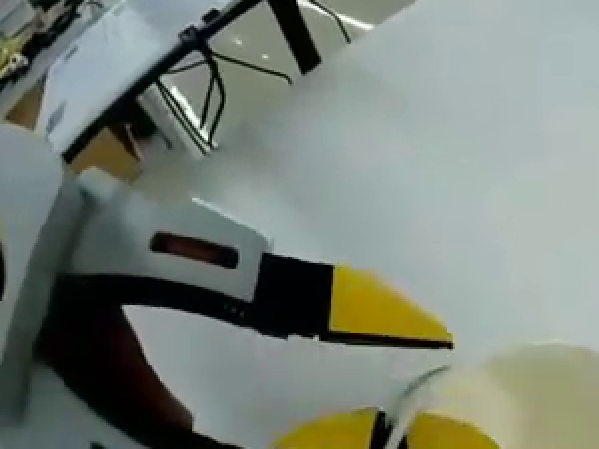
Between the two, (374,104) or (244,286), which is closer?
(244,286)

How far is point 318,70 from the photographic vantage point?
19.13 inches

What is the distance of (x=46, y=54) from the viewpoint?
1.361 meters

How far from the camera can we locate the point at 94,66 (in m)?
0.414

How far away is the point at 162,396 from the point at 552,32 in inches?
19.47

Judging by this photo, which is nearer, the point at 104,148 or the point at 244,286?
the point at 244,286

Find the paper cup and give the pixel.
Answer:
(546,444)

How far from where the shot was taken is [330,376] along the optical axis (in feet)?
0.926

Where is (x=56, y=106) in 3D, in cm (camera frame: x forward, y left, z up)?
(40.7, 28.2, 12.5)

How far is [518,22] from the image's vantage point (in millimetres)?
406

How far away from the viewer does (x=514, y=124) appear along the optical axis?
331mm

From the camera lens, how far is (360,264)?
0.321 metres

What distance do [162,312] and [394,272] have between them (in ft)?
0.719

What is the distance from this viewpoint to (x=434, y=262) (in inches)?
11.64

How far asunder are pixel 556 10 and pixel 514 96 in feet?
0.601

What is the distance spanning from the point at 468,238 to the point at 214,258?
0.745ft

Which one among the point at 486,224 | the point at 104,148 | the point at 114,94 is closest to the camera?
the point at 486,224

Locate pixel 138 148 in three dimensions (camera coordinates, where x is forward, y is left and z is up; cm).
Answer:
(198.0, 81.9, 36.3)
